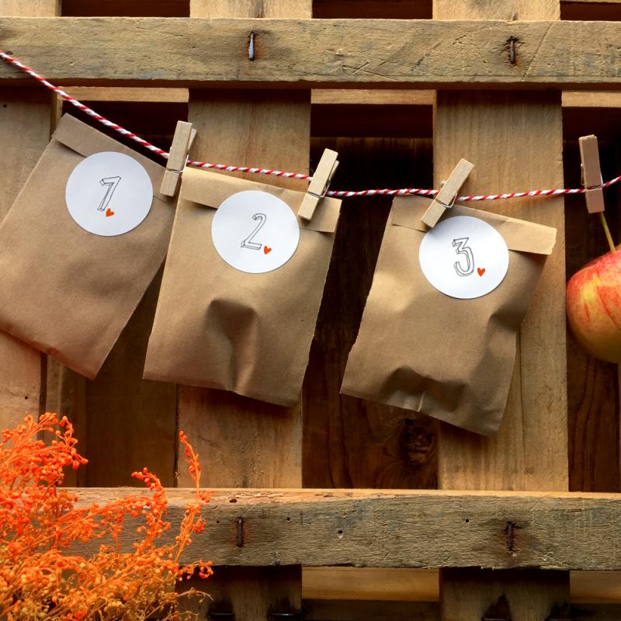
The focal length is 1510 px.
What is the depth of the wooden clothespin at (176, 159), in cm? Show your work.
Edge pixels: (188, 121), (167, 196)
Actual span ≈ 3.7 cm
Apparent span = sqrt((188 - 167)^2 + (196 - 121)^2) = 78 px
Depth = focal length * actual span / apparent span = 1510 * 3.7 / 78 = 71.6 cm
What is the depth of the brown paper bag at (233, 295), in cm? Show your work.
Edge pixels: (262, 183), (218, 390)
Actual span ≈ 9.9 cm
Apparent span = sqrt((262 - 218)^2 + (390 - 183)^2) = 212 px
Depth = focal length * actual span / apparent span = 1510 * 9.9 / 212 = 70.5 cm
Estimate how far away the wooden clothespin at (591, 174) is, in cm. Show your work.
Edge pixels: (587, 135), (597, 213)
Actual span ≈ 3.7 cm
Apparent span = sqrt((597 - 587)^2 + (213 - 135)^2) = 79 px
Depth = focal length * actual span / apparent span = 1510 * 3.7 / 79 = 70.7 cm
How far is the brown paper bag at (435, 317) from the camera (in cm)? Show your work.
Edge pixels: (477, 209), (417, 412)
Actual span ≈ 9.9 cm
Apparent span = sqrt((477 - 417)^2 + (412 - 209)^2) = 212 px
Depth = focal length * actual span / apparent span = 1510 * 9.9 / 212 = 70.5 cm
